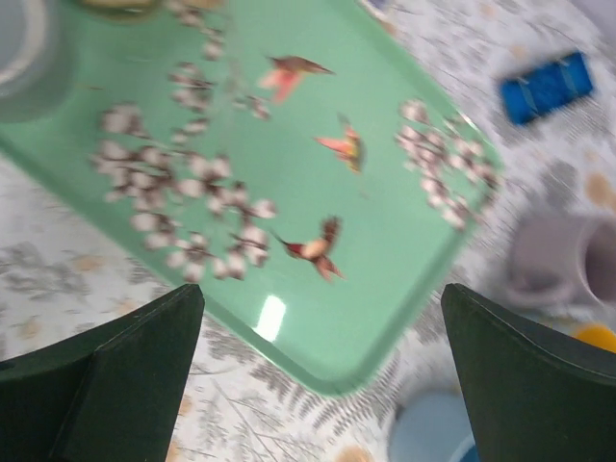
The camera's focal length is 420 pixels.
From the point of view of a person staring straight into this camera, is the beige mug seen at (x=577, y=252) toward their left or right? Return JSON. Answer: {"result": "left"}
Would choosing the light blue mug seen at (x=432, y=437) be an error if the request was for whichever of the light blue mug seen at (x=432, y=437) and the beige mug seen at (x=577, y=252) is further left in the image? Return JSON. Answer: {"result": "no"}
